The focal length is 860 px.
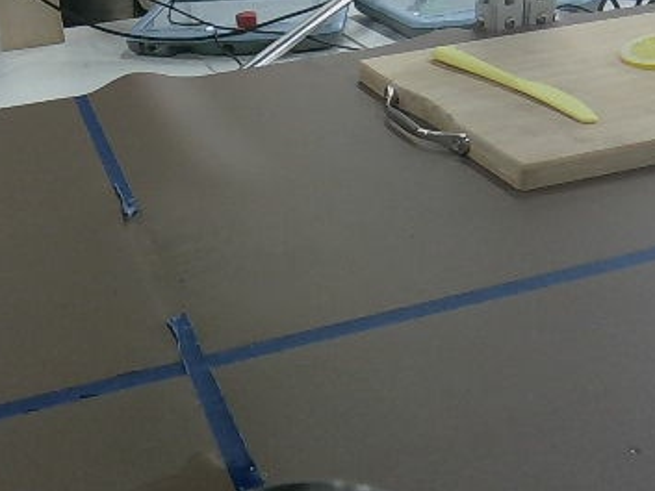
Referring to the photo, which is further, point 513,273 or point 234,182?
point 234,182

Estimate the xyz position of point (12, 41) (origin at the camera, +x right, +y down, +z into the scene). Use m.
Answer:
(-0.455, -0.295, 1.209)

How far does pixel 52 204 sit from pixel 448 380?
10.98 inches

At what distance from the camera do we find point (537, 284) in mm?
415

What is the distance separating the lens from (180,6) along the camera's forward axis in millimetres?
1278

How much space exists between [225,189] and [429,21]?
0.696m

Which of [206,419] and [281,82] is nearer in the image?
[206,419]

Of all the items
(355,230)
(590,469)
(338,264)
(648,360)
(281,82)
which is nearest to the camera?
(590,469)

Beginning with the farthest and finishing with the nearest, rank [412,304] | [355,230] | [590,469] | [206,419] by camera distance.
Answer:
[355,230], [412,304], [206,419], [590,469]

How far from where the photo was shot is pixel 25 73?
1.122 meters

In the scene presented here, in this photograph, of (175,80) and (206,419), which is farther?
(175,80)

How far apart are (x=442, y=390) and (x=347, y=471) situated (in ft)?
0.193

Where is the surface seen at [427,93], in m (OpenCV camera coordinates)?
(0.069, -0.106, 0.607)

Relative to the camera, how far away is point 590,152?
1.664 ft

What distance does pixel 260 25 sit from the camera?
1.127 m

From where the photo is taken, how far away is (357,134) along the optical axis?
1.948 feet

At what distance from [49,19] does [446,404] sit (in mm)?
1055

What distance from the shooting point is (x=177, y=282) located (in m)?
0.426

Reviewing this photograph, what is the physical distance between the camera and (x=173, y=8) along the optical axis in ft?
4.137

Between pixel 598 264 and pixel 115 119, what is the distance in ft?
1.223

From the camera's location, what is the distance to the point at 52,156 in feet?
1.911

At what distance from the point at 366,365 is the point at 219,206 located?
0.175m

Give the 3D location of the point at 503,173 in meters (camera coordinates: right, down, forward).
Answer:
(0.102, -0.042, 0.512)
